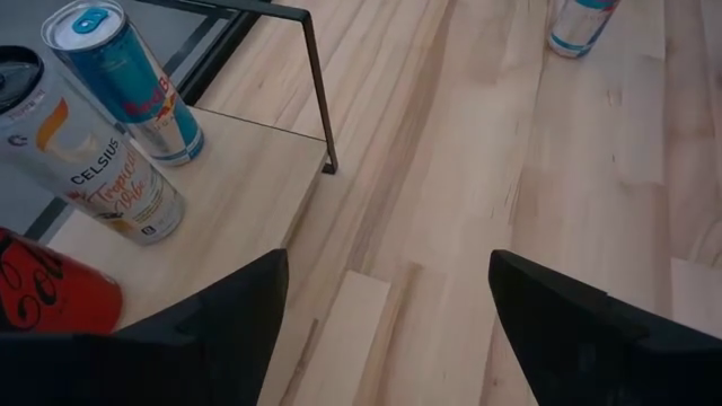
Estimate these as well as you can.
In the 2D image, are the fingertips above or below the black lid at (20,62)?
In the 2D image, the fingertips are below the black lid at (20,62).
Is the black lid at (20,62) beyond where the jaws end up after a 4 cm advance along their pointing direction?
Yep
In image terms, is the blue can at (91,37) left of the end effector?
Yep
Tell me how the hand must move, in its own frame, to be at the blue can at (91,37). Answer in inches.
You'd move 7.3 in to the left, 3.1 in up and 6.3 in forward.
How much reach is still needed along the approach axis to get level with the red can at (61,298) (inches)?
The red can at (61,298) is 3.7 in ahead.
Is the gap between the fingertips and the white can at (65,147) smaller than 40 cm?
Yep
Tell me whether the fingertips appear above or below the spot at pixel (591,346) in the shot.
In the shot, the fingertips are above the spot at pixel (591,346).
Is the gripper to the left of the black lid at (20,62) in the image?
Nope
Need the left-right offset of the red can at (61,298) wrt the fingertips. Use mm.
Approximately 199 mm to the left.
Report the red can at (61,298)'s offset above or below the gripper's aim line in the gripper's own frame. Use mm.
The gripper's vertical error to the red can at (61,298), expressed in its own frame, is 75 mm down.
